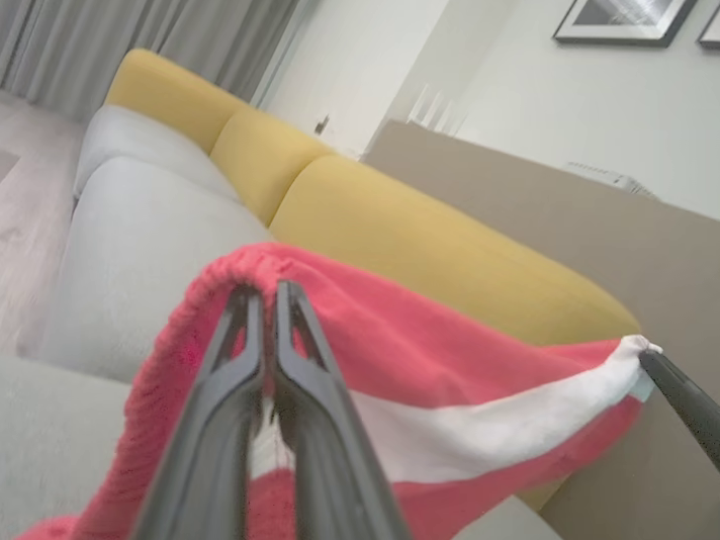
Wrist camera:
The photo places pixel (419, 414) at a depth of 0.15 m.
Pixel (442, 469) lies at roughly 0.16 m from the camera.
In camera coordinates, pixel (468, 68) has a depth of 2.05 m.
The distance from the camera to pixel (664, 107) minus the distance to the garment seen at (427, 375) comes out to 1.29 m.
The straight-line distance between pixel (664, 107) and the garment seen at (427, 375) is 1.58 m.
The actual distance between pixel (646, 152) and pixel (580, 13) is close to 0.60 m.
